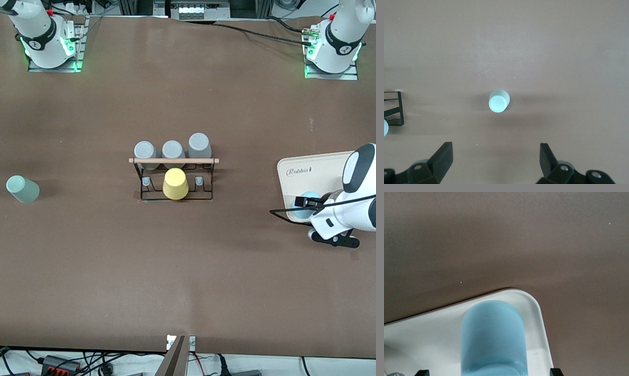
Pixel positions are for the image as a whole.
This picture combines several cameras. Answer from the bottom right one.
Estimate depth: the light blue cup at pixel [493, 351]. Use cm. Format: JSON
Answer: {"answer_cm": 16}
Out of pixel [436, 248] and pixel [393, 374], which one is the farther away? Format: JSON
Answer: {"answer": "pixel [393, 374]"}
Q: distance between pixel [619, 215] and the light blue cup at pixel [493, 351]? Use cm. Format: JSON
Answer: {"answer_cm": 19}
Along the viewing direction, how far away is pixel [625, 268]? Use cm. Format: JSON
Answer: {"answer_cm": 24}
Is pixel [588, 358] in excess of 10 centimeters from the lens? Format: JSON
Answer: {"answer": true}
What distance is pixel [619, 215] from the camera at? Use cm. Format: JSON
Answer: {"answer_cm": 21}
